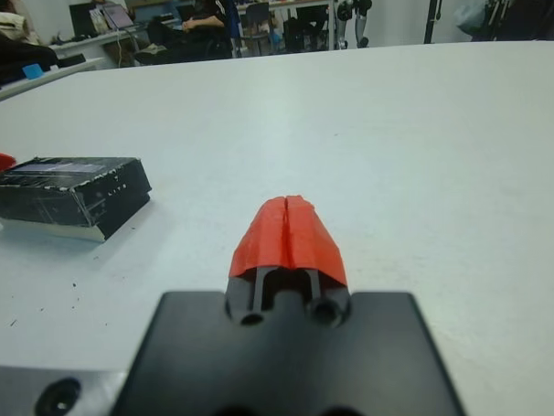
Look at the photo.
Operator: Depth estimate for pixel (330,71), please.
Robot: 48.0 cm
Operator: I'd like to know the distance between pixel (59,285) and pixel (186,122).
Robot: 25.9 cm
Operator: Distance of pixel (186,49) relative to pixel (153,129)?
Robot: 210.8 cm
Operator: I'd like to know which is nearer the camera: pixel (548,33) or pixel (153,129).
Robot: pixel (153,129)
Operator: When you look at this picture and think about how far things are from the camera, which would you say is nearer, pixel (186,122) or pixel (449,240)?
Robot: pixel (449,240)
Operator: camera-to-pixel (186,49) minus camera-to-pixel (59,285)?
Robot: 195.5 cm
